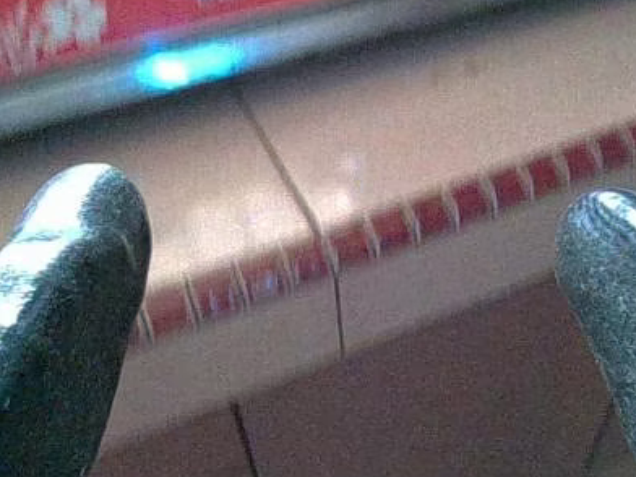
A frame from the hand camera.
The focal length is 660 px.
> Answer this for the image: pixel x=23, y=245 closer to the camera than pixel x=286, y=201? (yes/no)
yes
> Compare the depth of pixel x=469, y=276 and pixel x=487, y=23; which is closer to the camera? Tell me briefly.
It looks like pixel x=469, y=276 is nearer.
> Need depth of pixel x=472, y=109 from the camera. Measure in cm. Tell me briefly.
Looks like 32.6 cm.
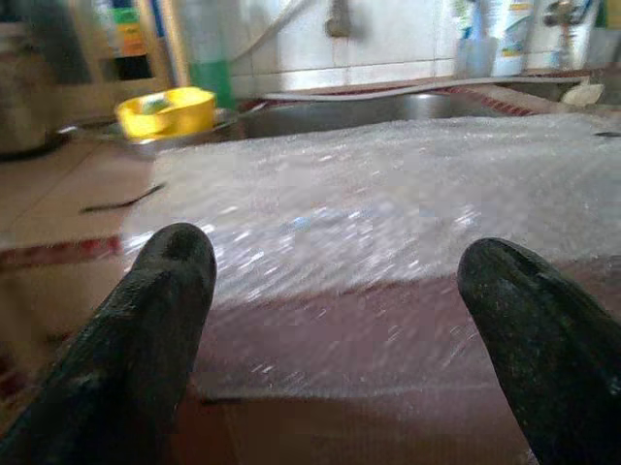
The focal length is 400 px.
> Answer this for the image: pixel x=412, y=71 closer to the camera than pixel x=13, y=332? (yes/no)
no
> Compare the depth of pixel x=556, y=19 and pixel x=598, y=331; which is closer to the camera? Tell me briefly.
It looks like pixel x=598, y=331 is nearer.
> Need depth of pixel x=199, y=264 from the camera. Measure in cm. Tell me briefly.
Looks like 9.1 cm.
